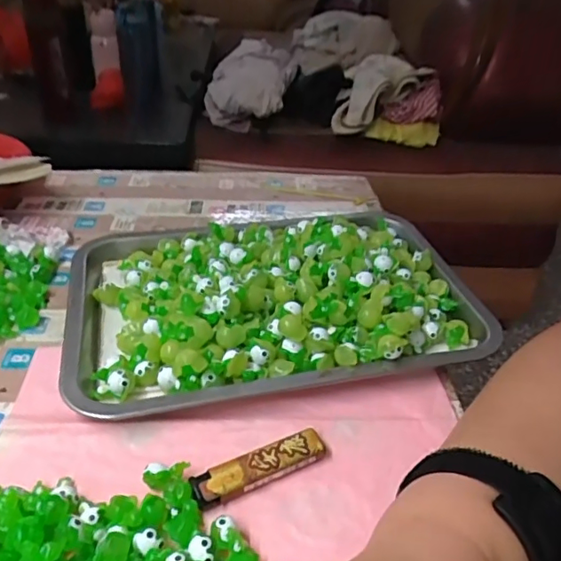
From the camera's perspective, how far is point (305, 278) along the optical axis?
41.3cm

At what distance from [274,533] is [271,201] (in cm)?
35.6

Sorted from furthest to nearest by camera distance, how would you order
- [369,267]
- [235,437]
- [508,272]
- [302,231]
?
[508,272], [302,231], [369,267], [235,437]

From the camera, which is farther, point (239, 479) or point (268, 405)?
point (268, 405)

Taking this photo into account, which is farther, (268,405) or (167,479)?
(268,405)

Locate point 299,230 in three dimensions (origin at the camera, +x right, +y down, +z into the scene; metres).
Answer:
(0.017, -0.043, 0.469)

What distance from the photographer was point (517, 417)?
0.953ft

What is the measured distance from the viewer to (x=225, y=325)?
0.375 metres

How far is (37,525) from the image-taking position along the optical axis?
26.5 cm

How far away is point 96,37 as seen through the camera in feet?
3.803

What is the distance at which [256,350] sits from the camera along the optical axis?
36.3cm

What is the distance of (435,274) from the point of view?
459 mm

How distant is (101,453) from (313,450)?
12.7 cm

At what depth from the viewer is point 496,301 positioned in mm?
1272

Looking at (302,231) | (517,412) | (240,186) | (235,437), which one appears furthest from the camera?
(240,186)

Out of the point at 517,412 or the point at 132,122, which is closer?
the point at 517,412

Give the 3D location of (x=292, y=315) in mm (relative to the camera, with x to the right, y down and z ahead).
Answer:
(8, 25, 381)

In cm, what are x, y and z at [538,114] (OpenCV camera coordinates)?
(52.1, -33.5, 109.3)

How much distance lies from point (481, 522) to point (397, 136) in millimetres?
884

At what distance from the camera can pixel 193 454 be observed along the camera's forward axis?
32.8 cm

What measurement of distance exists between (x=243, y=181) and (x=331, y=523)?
395 millimetres

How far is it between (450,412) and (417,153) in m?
0.762

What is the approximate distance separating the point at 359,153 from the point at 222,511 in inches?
33.03
